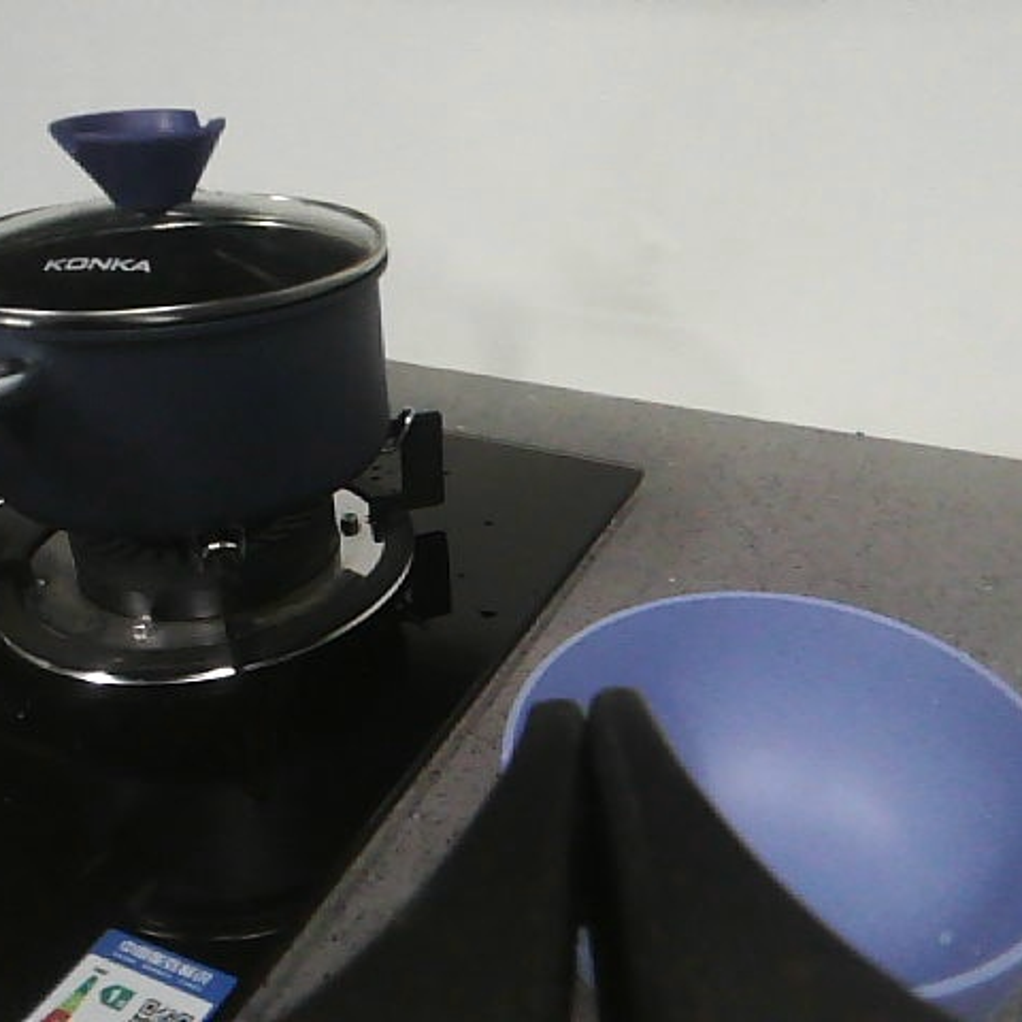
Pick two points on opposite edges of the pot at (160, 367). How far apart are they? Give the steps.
Real size ~ 16.6 cm
Edge pixels: (145, 111), (145, 537)
Size in pixels = 537 - 111 = 426 px
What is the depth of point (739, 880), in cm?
7.7
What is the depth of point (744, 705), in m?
0.345
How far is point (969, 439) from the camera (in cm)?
62.2
